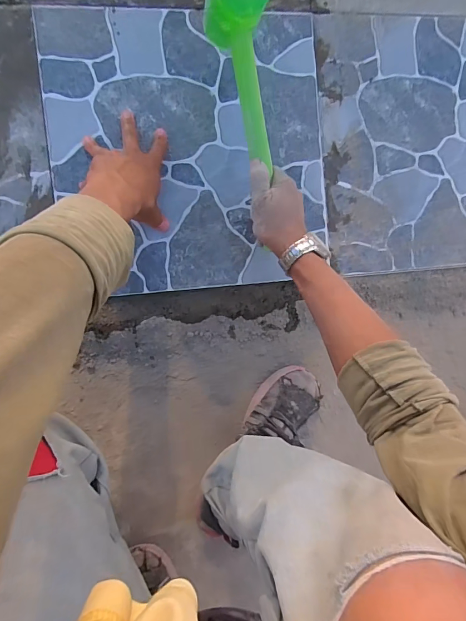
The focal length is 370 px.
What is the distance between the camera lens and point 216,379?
23.57 inches

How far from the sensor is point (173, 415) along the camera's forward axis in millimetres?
593

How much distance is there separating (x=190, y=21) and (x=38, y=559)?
693mm

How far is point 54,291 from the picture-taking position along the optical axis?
0.221m

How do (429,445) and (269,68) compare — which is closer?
(429,445)

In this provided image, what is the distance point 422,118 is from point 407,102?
0.117 feet

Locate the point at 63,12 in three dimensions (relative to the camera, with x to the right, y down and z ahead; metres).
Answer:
(-0.233, -0.408, 0.496)

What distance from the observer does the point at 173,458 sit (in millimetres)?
596

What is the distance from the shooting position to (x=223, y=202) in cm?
55.1

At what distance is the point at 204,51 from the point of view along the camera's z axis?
53.4 centimetres

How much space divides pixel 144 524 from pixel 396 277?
57.9 cm

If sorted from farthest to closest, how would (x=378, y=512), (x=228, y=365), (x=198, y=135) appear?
(x=228, y=365)
(x=198, y=135)
(x=378, y=512)

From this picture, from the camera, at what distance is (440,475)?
0.854 feet

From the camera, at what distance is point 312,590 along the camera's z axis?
0.242 metres

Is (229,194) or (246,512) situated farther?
(229,194)

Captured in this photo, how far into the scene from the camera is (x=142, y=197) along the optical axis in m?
0.418

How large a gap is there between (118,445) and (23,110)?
1.671 feet

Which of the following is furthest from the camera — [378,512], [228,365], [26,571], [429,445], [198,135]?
[228,365]

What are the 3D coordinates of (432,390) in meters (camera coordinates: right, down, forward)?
(0.182, 0.073, 0.338)

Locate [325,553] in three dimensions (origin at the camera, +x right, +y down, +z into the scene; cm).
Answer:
(6.6, 17.4, 26.4)

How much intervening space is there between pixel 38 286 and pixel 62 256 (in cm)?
3.9

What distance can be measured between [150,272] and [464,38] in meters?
0.629

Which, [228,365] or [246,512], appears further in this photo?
[228,365]
